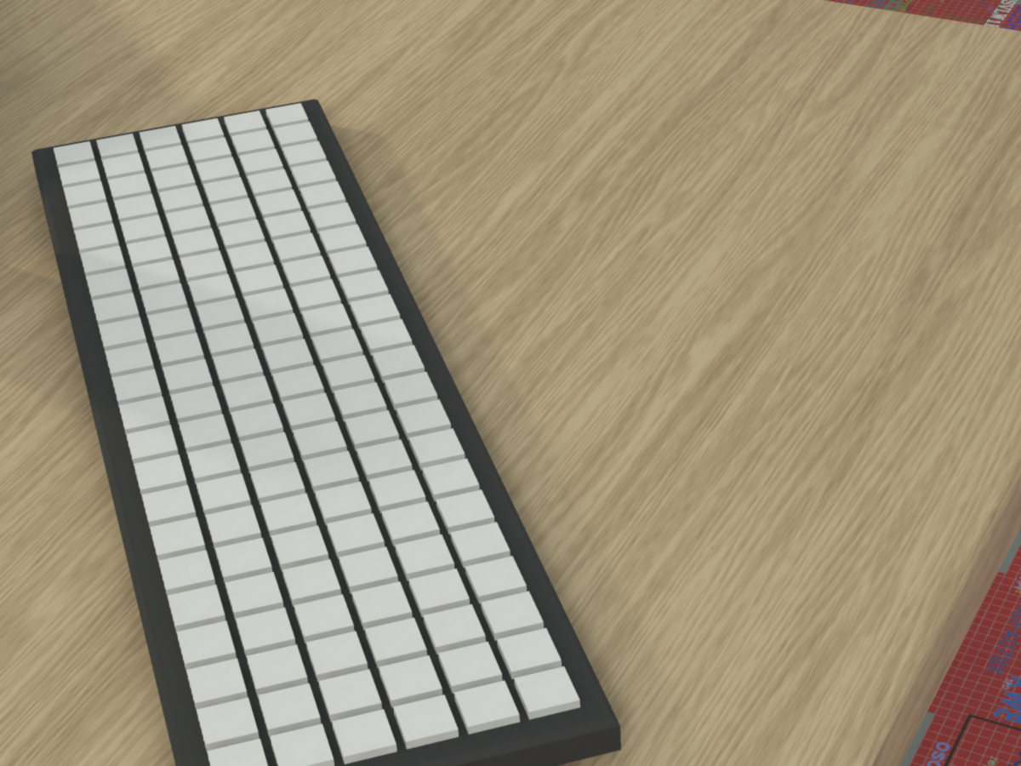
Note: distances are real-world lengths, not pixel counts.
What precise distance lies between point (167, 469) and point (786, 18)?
1.469 ft

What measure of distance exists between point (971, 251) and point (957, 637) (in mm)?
214

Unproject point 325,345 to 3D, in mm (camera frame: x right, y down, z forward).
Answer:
(-69, -14, 846)

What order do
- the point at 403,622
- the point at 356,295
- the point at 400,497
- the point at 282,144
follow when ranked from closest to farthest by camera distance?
the point at 403,622 < the point at 400,497 < the point at 356,295 < the point at 282,144

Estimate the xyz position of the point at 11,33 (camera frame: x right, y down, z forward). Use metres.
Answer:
(-0.250, -0.175, 1.127)

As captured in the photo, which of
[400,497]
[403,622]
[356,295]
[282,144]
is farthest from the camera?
[282,144]

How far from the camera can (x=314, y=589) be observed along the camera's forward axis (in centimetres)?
72.8

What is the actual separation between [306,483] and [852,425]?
7.80 inches

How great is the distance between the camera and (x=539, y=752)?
0.671 meters

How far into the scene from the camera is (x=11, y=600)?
75.9 cm

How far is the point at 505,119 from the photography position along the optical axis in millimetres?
1022

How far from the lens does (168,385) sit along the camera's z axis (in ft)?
2.722

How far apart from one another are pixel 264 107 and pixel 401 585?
38.1cm

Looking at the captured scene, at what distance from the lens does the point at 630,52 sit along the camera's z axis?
1071 mm

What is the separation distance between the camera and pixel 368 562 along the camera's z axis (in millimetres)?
738

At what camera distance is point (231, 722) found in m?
0.678

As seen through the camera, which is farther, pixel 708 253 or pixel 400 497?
pixel 708 253

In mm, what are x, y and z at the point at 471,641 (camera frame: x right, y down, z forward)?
(-12, 81, 704)

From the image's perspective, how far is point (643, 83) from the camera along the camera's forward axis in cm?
104.3

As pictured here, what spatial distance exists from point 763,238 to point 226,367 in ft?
0.764

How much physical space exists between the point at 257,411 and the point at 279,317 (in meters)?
0.062

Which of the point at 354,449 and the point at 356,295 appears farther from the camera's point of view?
the point at 356,295

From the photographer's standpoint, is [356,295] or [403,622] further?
[356,295]
